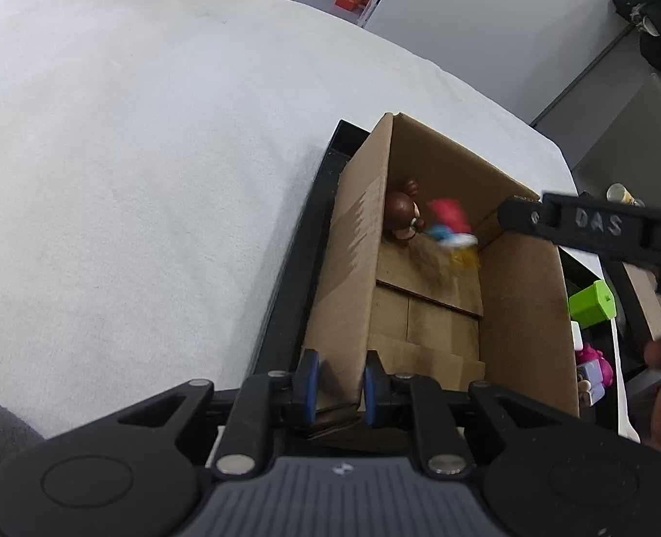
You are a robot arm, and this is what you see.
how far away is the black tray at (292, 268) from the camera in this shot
about 24.2 centimetres

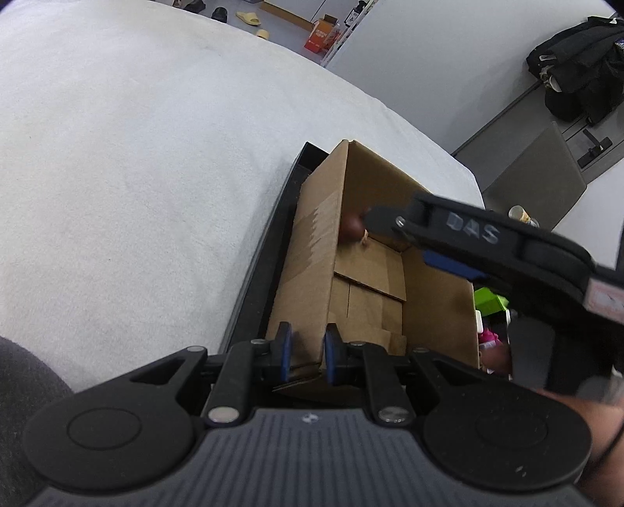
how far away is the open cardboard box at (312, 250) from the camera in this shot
about 19.1 centimetres

